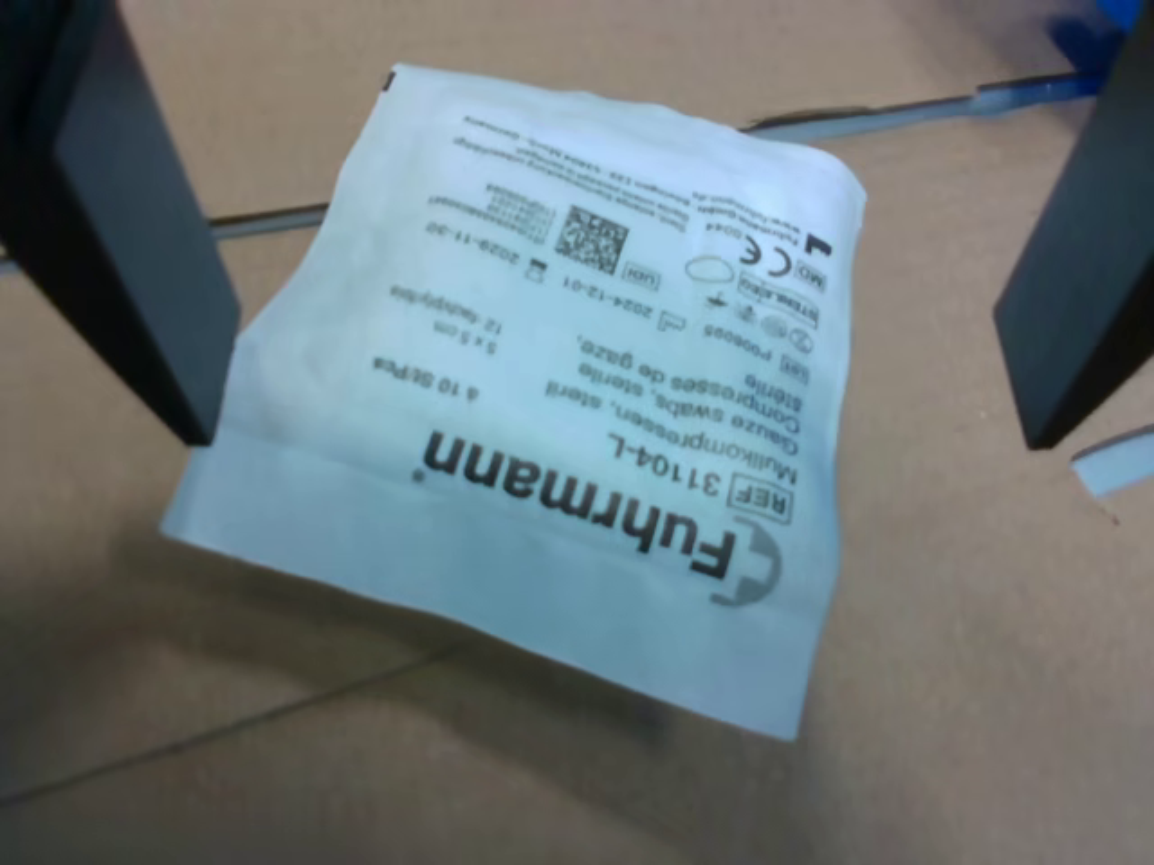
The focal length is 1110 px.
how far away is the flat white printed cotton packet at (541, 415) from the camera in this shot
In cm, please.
12.5 centimetres.
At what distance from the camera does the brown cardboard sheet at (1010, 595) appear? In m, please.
0.159 metres.
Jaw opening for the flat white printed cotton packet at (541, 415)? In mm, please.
69 millimetres.
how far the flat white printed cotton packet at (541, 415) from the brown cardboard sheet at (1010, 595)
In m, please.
0.078 metres.
